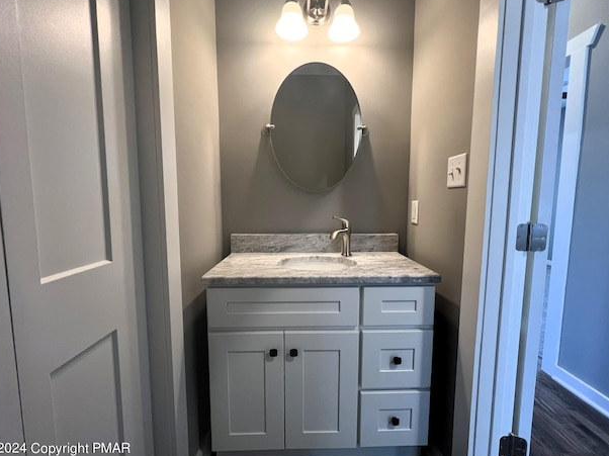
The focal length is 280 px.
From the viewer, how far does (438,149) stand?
124 cm

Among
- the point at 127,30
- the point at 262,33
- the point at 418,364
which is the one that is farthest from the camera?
the point at 262,33

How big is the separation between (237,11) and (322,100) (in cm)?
63

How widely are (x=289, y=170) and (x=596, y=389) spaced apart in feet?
7.04

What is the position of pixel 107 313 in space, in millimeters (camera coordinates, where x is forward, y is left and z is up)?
(766, 534, -234)

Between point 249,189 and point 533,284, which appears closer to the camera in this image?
point 533,284

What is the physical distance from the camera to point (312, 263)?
1.53m

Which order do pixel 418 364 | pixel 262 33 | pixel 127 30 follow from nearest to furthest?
pixel 127 30 < pixel 418 364 < pixel 262 33

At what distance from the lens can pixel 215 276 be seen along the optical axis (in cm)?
108

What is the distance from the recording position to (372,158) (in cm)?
160

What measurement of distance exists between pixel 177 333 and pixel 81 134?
67cm

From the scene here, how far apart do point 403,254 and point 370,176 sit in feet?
1.62

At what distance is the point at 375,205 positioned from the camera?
162 centimetres

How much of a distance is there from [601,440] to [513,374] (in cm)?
100

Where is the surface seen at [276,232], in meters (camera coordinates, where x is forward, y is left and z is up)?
(1.62, 0.16, -0.02)

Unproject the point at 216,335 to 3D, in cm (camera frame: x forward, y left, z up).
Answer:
(111, 34, -42)

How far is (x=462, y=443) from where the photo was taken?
3.28ft

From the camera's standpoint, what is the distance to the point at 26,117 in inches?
21.7

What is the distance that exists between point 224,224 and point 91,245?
88 cm

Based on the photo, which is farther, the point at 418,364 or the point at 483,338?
the point at 418,364

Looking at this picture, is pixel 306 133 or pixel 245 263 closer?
pixel 245 263

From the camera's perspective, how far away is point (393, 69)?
1.54m

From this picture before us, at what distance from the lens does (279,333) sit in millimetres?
1111
